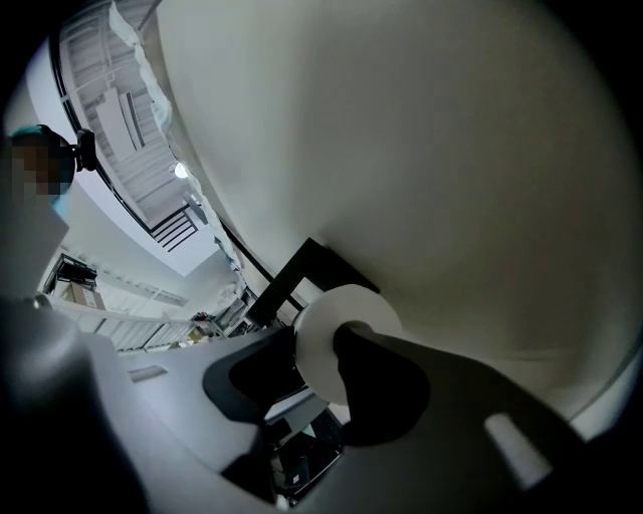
The spot at pixel (295,131) appears at a camera distance of 3 inches.
Of the spot at pixel (242,206) and the spot at pixel (357,213), the more remote from the camera is the spot at pixel (242,206).
The estimated depth of the spot at pixel (305,235) from the camera is 7 inches.
Seen from the camera, the spot at pixel (406,217) lies at a depth of 3 inches.
Measured from the camera, the spot at pixel (209,335) is 86 inches away.
Along the camera's viewing axis, the spot at pixel (368,192) is 3 inches out.
